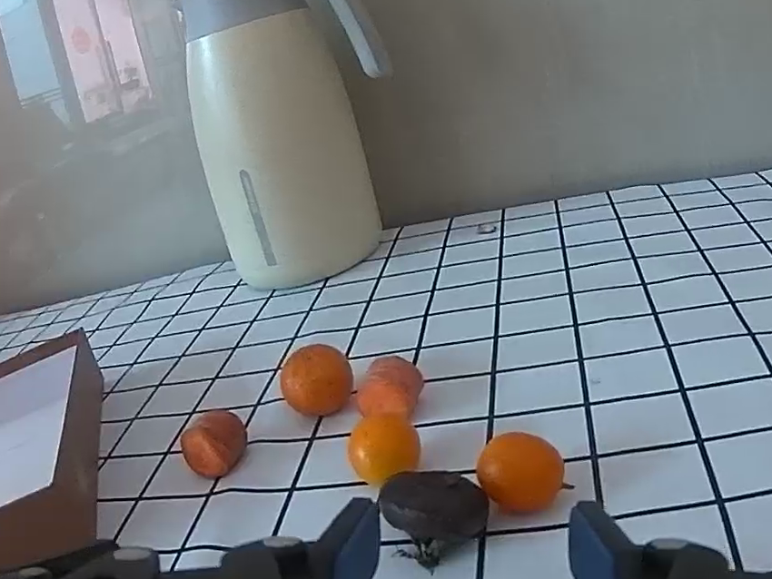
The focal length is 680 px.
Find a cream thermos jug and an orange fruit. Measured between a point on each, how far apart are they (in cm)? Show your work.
Cream thermos jug: pixel (282, 153), depth ≈ 47.4 cm
Orange fruit: pixel (519, 468), depth ≈ 25.2 cm
Gap across the image ≈ 24.9 cm
Depth gap = 47.4 - 25.2 = 22.2 cm
Total distance = √(gap across the image² + depth gap²) = √(24.9² + 22.2²) = 33.4 cm
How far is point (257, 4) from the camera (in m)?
0.431
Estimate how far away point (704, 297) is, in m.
0.383
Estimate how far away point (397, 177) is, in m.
0.597
